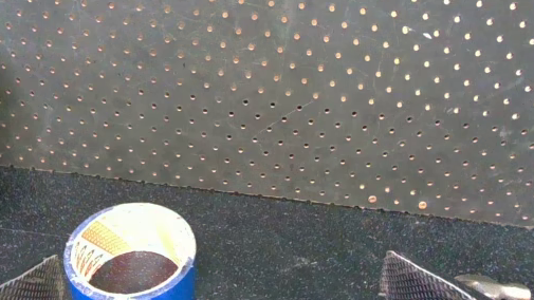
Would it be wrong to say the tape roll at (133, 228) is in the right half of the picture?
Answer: Yes.
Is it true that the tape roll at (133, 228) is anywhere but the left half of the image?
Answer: No.
